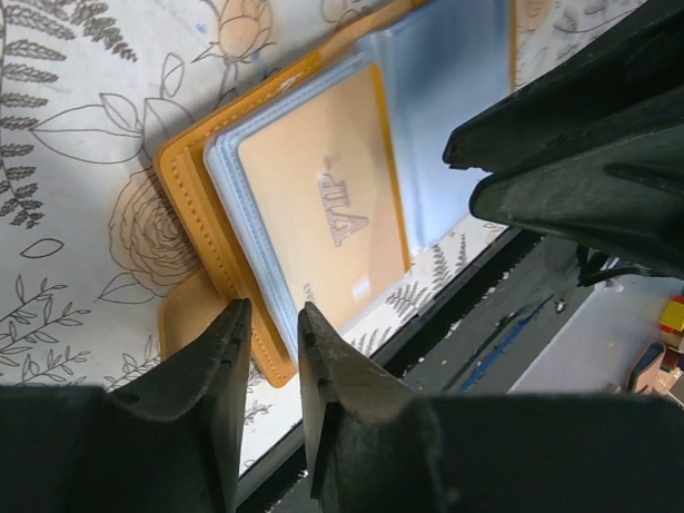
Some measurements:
The beige card is positioned to the gripper's right.
Ignoring sideways offset, the beige card is ahead of the fingertips along the gripper's axis by 30 mm.
